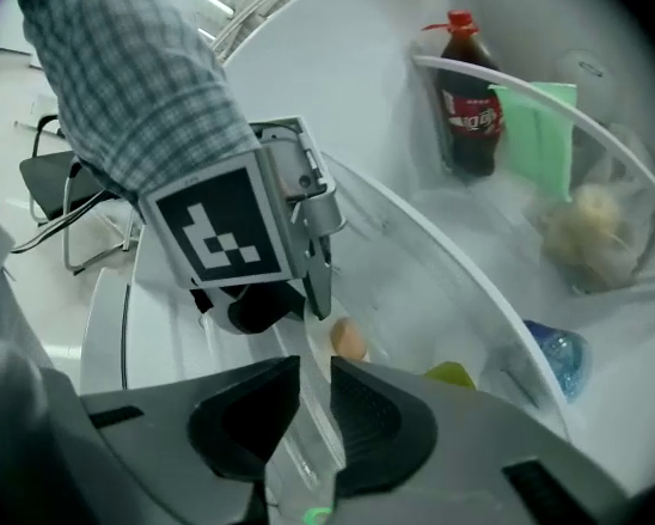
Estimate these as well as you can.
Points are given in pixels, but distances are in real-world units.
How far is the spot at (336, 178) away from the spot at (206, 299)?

245 mm

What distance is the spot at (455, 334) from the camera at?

About 312 mm.

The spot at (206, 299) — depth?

99 mm or so.

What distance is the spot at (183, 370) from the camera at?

Approximately 179 mm.

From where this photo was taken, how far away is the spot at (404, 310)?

Roughly 382 mm from the viewpoint.

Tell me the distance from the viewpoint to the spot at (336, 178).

Looks like 268 mm.

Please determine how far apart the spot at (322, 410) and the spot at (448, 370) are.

Close to 217 mm.

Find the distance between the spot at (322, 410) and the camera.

The camera is 140 mm from the spot at (322, 410).

